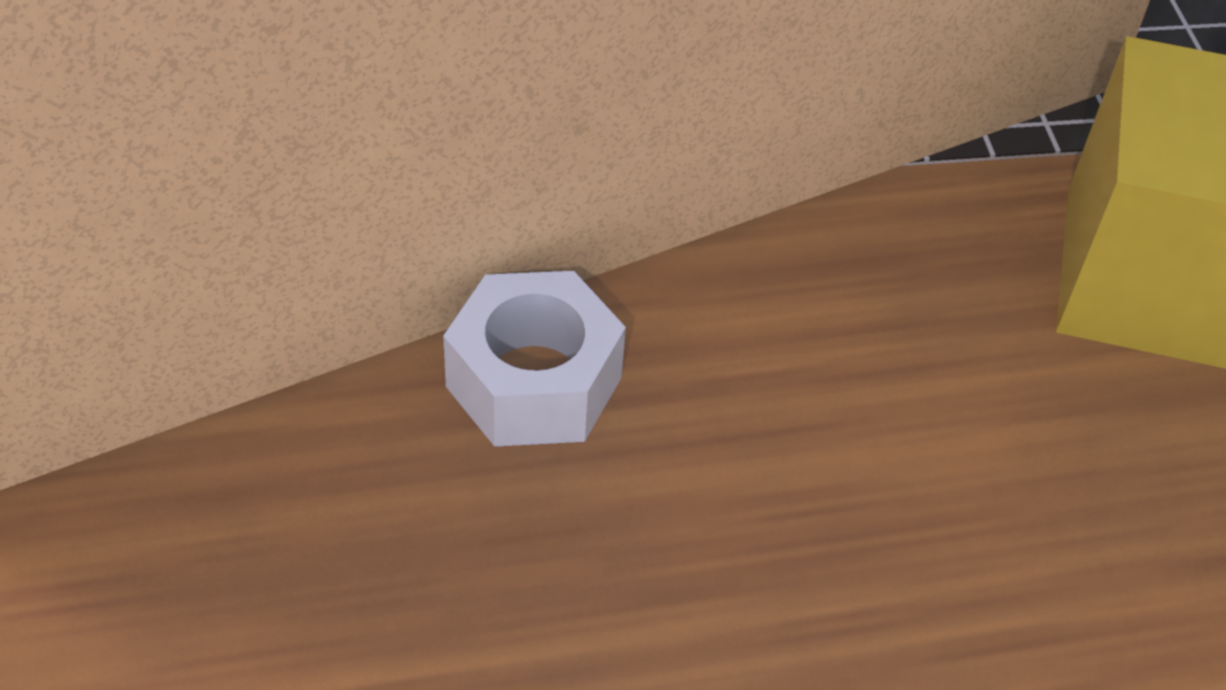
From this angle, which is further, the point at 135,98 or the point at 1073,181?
the point at 1073,181

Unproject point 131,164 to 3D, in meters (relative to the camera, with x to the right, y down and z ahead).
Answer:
(-0.081, -0.031, 0.273)

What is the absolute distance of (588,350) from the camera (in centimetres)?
32.5

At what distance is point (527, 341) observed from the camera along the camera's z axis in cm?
34.6

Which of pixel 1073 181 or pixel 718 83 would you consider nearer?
pixel 718 83

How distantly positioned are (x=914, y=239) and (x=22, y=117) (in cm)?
20.1

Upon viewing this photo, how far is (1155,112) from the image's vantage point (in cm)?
33.5

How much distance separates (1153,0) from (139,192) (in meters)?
0.281

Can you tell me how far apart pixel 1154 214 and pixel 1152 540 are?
0.214ft

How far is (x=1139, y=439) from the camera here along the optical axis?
0.339 m

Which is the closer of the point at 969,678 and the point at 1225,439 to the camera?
the point at 969,678

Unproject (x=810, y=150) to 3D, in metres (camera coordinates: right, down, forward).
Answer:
(0.045, -0.044, 0.364)

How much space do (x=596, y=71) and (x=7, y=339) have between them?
0.119m

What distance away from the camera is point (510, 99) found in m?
0.306

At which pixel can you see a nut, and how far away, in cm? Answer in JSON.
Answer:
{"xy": [541, 323], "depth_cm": 34.1}

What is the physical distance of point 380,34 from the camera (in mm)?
279

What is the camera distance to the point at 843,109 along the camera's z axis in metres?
0.359

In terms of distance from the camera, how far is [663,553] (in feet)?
1.035
